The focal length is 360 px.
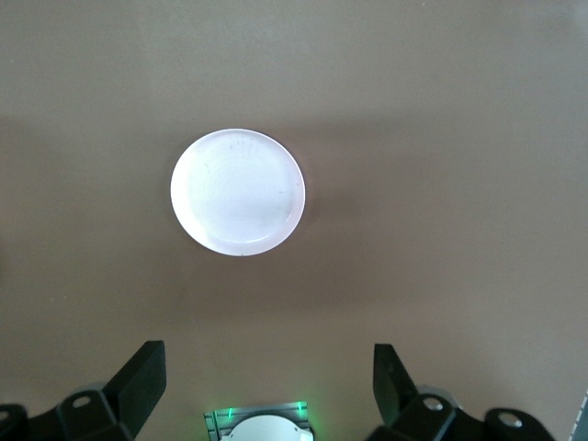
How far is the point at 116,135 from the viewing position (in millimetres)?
471

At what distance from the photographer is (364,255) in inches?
22.15

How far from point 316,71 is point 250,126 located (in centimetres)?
11.2

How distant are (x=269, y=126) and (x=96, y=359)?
1.624 feet

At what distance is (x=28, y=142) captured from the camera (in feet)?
1.532

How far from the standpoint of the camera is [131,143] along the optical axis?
47.7 centimetres

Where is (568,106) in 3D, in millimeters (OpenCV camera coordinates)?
(381, -163, 494)

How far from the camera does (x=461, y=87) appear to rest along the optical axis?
0.475 meters

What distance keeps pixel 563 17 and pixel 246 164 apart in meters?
0.451

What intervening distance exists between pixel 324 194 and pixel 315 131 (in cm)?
9.1

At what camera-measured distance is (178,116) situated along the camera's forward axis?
46.7 centimetres

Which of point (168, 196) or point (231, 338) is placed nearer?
point (168, 196)

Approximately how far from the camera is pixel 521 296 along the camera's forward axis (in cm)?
61.3

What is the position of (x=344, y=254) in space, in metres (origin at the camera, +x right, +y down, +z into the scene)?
(0.075, 0.050, 0.559)

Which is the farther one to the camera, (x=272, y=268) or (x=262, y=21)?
(x=272, y=268)

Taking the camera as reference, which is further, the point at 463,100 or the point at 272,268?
the point at 272,268

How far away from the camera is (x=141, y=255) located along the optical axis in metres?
0.539

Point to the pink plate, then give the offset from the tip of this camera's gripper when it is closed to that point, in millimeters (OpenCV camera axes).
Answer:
[237, 191], offset (-73, -104, 345)
